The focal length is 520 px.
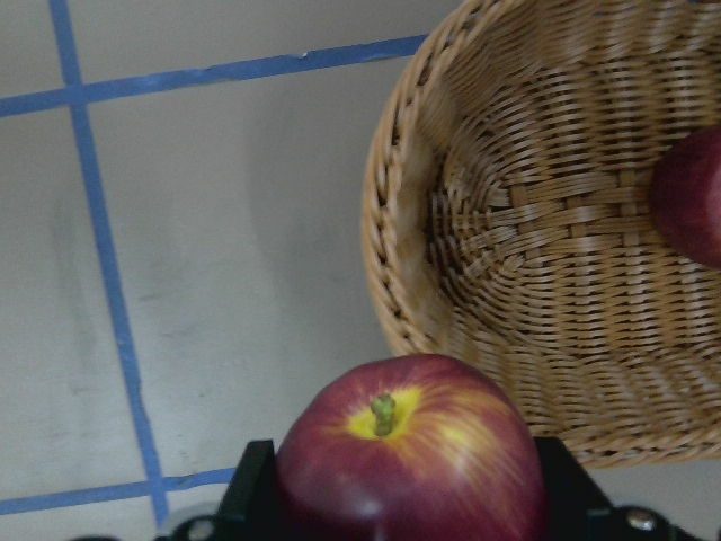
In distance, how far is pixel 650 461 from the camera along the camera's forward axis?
25.1cm

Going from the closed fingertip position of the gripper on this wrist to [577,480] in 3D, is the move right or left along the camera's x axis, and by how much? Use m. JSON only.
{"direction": "right", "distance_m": 0.038}

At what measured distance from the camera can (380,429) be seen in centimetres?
13.4

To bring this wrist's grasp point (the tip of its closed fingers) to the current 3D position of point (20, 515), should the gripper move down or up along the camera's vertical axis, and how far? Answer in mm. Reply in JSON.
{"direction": "down", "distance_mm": 94}

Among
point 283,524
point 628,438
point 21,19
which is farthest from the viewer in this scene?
point 21,19

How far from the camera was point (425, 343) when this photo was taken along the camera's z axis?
0.789ft

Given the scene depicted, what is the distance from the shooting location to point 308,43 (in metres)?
0.284

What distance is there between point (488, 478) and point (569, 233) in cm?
20.7

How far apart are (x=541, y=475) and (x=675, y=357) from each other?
20.9 centimetres

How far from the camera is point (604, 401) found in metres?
0.274

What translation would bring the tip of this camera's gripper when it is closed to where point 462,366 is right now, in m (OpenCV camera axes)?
(0.017, -0.031, -0.010)

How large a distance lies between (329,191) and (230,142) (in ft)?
0.199

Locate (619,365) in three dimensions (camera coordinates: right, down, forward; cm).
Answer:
(14.5, 5.3, 29.4)

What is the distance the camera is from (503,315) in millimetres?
301

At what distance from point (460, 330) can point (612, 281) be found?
0.095m

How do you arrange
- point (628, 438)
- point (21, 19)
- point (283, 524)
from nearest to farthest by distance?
1. point (283, 524)
2. point (628, 438)
3. point (21, 19)

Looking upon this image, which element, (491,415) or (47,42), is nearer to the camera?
(491,415)

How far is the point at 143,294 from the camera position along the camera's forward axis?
0.991 feet

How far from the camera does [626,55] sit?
0.289 meters

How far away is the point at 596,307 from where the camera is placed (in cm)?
30.0

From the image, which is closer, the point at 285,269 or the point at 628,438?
the point at 628,438

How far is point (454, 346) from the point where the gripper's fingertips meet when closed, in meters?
0.117

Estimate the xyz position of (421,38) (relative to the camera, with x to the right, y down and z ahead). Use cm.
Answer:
(3.2, -12.7, 28.4)

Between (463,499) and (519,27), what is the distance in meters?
0.217

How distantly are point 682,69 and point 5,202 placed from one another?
385 millimetres

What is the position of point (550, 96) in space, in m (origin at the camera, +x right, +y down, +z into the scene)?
(0.104, -0.097, 0.289)

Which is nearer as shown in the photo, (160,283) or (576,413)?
(576,413)
